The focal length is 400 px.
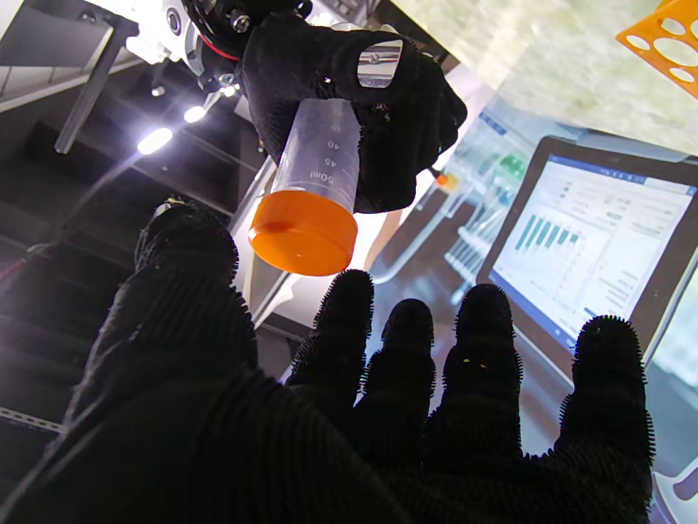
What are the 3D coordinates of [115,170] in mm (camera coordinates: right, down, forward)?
(-2449, -962, 4312)

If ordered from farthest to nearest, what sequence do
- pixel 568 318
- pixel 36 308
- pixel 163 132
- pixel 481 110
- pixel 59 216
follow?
1. pixel 163 132
2. pixel 59 216
3. pixel 36 308
4. pixel 481 110
5. pixel 568 318

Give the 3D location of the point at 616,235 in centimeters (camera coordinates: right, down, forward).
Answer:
(43.0, -4.3, 61.3)

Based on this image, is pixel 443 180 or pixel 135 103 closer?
pixel 443 180

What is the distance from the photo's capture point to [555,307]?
644mm

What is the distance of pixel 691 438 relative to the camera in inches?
17.13

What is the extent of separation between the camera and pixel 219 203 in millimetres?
4557

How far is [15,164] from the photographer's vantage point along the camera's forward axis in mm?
4107

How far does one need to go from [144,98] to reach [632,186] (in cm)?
476.8

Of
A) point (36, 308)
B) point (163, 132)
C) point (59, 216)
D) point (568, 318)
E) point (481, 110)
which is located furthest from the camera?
point (163, 132)

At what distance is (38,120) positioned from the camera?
412.4 cm

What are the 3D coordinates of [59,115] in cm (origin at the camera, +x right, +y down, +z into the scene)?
(-298.9, -151.2, 423.9)

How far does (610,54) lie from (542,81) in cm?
21.4

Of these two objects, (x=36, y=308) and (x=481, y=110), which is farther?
(x=36, y=308)

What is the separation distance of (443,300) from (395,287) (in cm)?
18.1

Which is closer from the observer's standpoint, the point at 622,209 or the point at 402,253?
the point at 622,209

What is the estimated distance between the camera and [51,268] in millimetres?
3469

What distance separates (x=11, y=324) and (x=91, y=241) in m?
1.18

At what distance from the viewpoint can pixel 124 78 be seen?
4226 millimetres

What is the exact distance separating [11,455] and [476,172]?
2.78 meters

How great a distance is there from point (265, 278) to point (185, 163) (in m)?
3.28

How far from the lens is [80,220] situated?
394.7 cm

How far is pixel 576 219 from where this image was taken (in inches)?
27.01
